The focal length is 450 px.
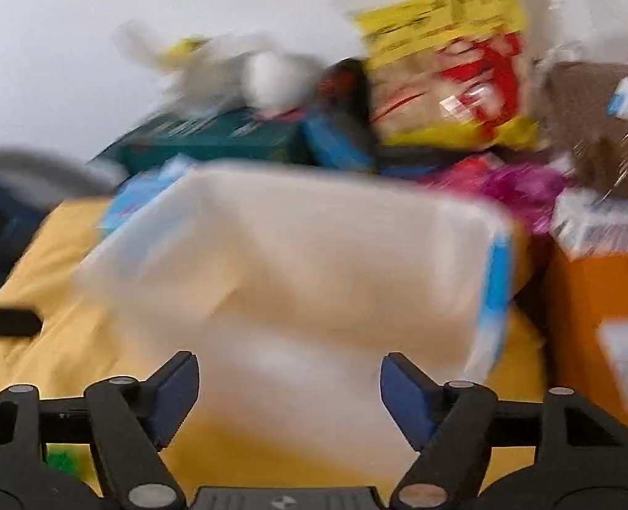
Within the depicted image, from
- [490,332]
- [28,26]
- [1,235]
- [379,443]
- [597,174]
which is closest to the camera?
[490,332]

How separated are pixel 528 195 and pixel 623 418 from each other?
30.3 cm

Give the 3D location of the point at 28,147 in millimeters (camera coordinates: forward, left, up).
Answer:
(932, 683, 258)

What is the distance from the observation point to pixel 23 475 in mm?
52

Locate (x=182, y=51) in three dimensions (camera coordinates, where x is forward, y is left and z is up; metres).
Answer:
(0.567, 0.177, 0.278)

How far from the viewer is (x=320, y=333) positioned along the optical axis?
0.421 metres

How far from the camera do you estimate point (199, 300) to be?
0.421 m

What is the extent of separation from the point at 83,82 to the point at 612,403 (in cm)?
96.6

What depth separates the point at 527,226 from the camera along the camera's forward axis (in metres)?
0.443

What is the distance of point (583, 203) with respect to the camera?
0.344 metres

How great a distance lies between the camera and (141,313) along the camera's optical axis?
0.263 metres

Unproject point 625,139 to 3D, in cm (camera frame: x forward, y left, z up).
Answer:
(32.1, -27.0, 9.8)

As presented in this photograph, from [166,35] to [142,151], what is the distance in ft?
0.815

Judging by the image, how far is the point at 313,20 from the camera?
641 millimetres

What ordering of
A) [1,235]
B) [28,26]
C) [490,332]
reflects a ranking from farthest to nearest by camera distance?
1. [1,235]
2. [28,26]
3. [490,332]

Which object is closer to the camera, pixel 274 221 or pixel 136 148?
pixel 274 221

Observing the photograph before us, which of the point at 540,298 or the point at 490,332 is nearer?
the point at 490,332

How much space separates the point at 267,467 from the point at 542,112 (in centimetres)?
44.7

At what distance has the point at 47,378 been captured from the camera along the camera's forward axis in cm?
36.2

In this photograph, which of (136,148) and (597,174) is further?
(136,148)

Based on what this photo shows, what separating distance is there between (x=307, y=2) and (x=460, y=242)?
481 mm

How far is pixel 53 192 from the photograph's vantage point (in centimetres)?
101.1

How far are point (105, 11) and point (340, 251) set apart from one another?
0.663 m
